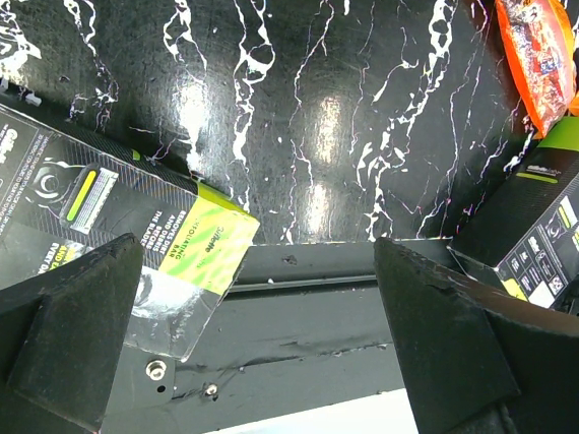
Cutting a taut straight cable from the camera to each object, which object, the black-and-lime blister pack at (37, 190) or the orange BIC pack at (533, 19), gets the longer cable? the orange BIC pack
Sorting items by how far they are from the camera, farthest first, does the black-and-lime blister pack at (37, 190) come after the orange BIC pack at (533, 19)? yes
Dragging the black-and-lime blister pack at (37, 190) to the right in the image: away from the centre or toward the centre? toward the centre
If you extend the line from the black-and-lime blister pack at (37, 190) through the orange BIC pack at (533, 19) beyond the orange BIC pack at (533, 19), does it keep heading right or left horizontally? right
For someone standing behind the camera and looking the same way, is the orange BIC pack at (533, 19) to their right or left? right
